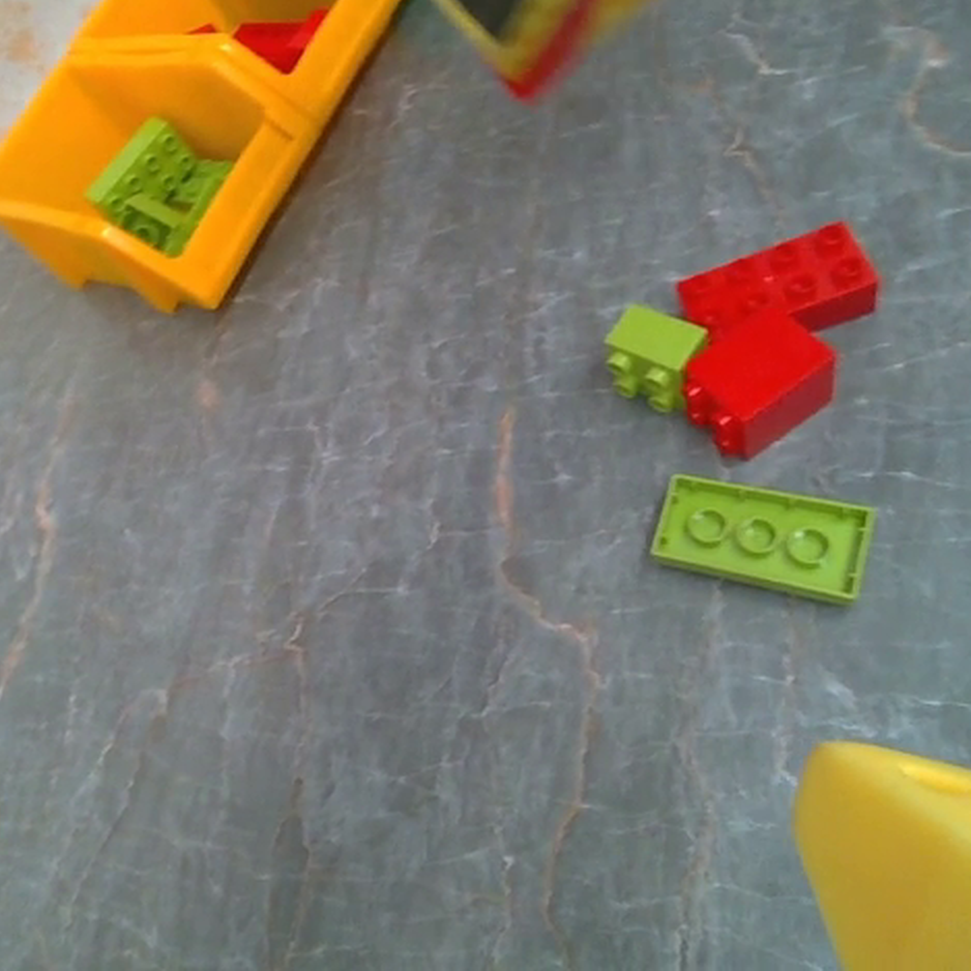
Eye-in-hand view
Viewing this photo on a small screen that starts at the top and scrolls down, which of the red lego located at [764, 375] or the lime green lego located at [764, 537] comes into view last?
The lime green lego
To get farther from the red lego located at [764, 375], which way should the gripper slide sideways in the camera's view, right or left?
Left
